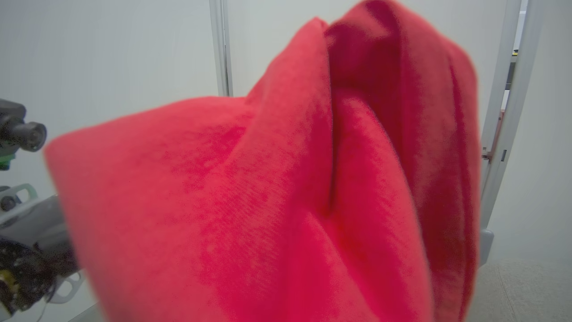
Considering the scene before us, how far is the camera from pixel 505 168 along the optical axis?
626 millimetres

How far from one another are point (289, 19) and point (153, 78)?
0.528m

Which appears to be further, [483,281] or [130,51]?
[130,51]

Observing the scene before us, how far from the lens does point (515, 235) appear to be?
648 mm

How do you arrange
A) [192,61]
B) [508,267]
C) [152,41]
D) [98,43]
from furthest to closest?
[192,61] > [152,41] > [98,43] > [508,267]

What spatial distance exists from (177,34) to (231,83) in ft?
0.983

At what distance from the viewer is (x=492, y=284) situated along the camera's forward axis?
0.387 m

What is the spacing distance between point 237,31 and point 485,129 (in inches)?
37.89

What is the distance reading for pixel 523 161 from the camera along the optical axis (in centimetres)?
59.9

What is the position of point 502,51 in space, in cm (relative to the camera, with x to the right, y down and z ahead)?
(59.8, -30.1, 57.2)

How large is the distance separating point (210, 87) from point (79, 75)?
1.481 feet

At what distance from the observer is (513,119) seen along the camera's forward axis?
0.592 metres

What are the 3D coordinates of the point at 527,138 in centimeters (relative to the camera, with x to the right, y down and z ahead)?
(68.1, -6.2, 58.4)

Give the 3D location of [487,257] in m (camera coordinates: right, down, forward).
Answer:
(0.664, 0.319, 0.690)

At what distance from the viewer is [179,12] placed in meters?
0.738

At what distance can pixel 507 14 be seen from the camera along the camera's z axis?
54.4 centimetres

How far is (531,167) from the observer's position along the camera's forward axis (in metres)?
0.594

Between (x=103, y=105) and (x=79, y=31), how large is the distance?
18.0 centimetres

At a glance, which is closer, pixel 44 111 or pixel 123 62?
pixel 44 111

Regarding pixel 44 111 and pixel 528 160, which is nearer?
pixel 44 111

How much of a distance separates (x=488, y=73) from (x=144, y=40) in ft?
3.349

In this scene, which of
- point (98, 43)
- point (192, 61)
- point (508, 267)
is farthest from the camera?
point (192, 61)

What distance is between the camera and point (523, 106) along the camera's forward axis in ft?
1.882
